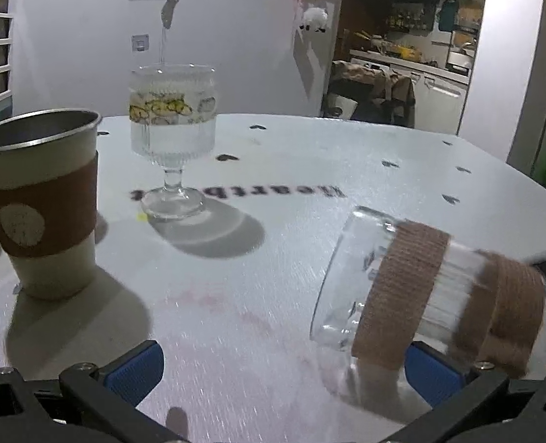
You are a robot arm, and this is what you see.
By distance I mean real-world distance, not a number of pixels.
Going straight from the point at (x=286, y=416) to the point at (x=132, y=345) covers 9.0 centimeters.
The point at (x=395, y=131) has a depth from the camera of 72.4 centimeters.
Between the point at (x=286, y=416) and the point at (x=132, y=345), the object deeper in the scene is the point at (x=132, y=345).
